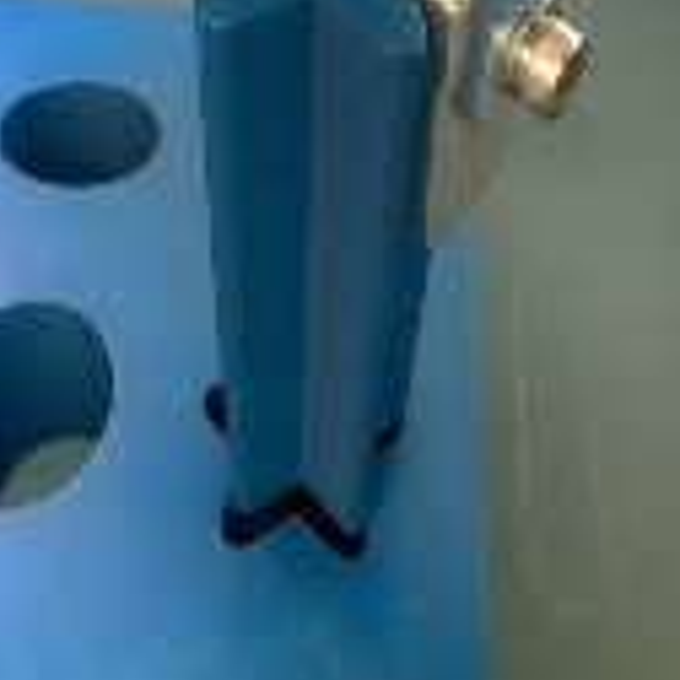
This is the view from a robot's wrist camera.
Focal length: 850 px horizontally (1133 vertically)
Q1. How far back from the lens is the point at (175, 580)?
A1. about 0.179 metres

Q2. I need to know: is the point at (661, 13) over 0.2 metres from the camera?
A2. yep

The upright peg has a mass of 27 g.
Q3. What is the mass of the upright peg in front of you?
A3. 27 g

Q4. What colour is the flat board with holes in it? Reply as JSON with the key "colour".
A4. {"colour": "blue"}

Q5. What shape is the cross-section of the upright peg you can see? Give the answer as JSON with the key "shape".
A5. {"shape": "star"}

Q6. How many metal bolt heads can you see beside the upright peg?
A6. You can see one metal bolt head.

Q7. I want the one farther from the camera, the wide blue block at (116, 634) or the point at (218, 218).
A7. the wide blue block at (116, 634)

